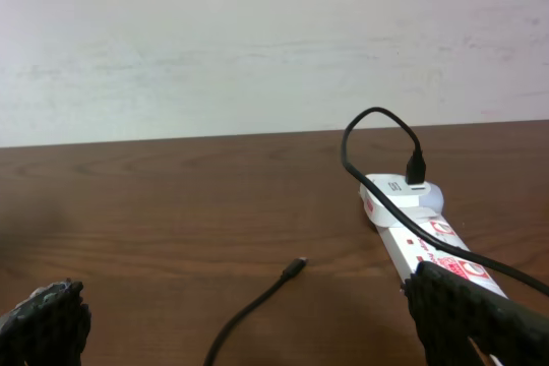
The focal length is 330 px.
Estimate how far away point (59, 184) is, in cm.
50.8
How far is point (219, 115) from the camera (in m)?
0.60
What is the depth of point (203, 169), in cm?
51.0
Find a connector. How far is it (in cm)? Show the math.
Position in the image: (416, 167)
Opposite edges: (415, 149), (415, 183)
Size in pixels = 183 - 149 = 34 px
Actual size ≈ 3.4 cm
Depth = focal length · actual size / size in pixels = 330 · 3.4 / 34 = 33.0 cm
